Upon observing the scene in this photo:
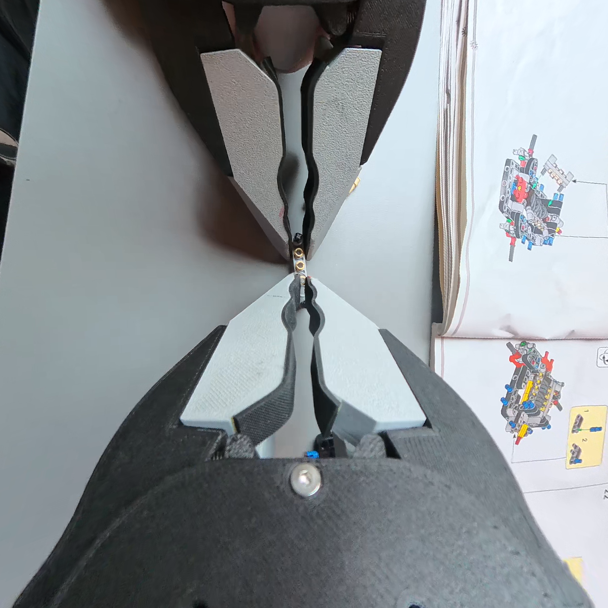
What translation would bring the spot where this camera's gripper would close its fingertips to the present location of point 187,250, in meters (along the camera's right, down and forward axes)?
(-0.074, -0.021, 0.011)

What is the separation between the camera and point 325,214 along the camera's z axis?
0.447ft

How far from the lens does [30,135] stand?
147 millimetres

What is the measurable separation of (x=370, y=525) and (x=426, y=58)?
25.1 centimetres

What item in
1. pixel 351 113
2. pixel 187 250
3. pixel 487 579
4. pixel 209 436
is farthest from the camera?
pixel 187 250

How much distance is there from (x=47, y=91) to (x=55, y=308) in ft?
0.411

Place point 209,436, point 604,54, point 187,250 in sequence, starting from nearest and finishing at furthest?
point 209,436
point 187,250
point 604,54

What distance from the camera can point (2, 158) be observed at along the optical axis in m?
0.163

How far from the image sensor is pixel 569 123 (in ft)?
0.609

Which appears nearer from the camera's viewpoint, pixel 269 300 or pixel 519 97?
pixel 269 300

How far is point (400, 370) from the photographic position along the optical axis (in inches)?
3.10

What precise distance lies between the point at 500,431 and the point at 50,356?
0.319 metres

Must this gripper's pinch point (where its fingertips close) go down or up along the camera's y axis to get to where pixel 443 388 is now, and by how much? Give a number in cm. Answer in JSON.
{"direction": "down", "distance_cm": 3.8}

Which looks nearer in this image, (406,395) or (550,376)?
(406,395)

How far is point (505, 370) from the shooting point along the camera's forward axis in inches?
7.67

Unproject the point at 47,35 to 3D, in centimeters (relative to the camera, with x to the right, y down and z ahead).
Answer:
(-14.5, -15.2, 14.4)

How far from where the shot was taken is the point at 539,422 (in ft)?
0.658

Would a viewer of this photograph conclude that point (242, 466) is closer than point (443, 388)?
Yes

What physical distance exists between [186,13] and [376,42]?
6.4 cm

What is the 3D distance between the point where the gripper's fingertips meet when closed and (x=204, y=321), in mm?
72

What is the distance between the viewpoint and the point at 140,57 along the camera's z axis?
0.497 feet

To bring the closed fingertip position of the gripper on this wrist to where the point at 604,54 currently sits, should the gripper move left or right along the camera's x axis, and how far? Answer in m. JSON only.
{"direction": "right", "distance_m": 0.219}

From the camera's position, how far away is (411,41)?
0.301 ft

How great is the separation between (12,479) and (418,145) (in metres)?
0.343

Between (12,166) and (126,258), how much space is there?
0.093 metres

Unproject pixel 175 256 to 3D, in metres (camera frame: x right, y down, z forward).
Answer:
(-0.082, -0.030, 0.163)

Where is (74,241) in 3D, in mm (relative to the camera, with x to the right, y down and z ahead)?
(-139, -38, 155)
